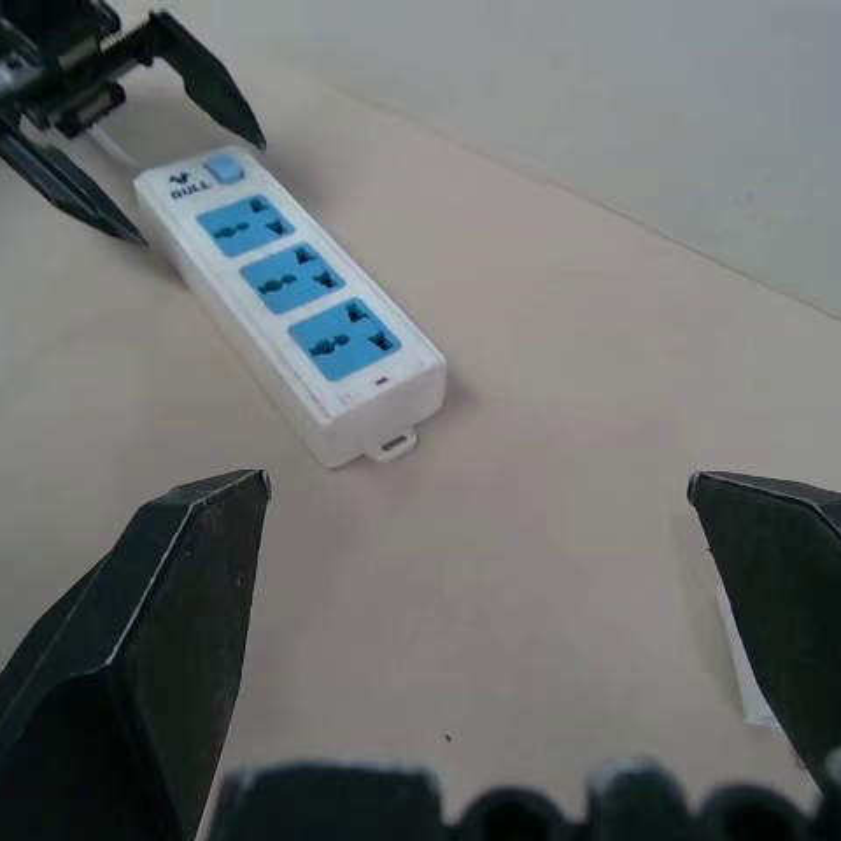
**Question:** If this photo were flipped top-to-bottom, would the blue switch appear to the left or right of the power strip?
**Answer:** left

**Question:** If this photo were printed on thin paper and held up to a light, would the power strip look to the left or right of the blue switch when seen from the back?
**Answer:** left

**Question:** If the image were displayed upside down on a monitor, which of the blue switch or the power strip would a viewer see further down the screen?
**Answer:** the blue switch

